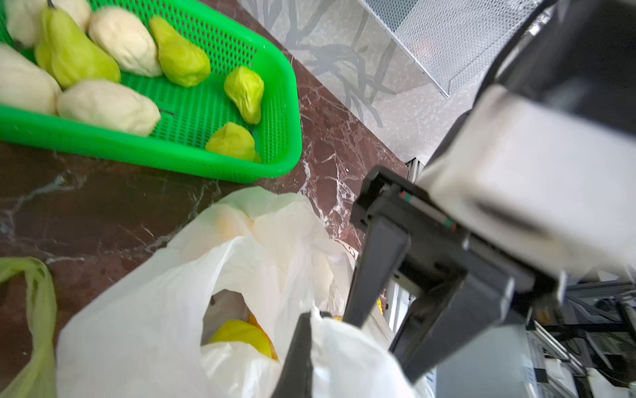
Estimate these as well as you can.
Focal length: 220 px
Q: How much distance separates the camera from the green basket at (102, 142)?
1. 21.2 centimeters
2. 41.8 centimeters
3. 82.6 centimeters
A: 1
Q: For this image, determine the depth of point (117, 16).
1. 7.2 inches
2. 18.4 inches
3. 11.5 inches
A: 3
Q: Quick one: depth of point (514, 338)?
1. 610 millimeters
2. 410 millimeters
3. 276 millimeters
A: 1
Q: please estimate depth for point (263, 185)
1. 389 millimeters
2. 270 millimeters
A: 1
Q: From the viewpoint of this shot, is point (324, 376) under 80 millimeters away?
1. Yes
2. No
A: 1
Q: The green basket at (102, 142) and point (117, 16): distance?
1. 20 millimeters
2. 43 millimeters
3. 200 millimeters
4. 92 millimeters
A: 3
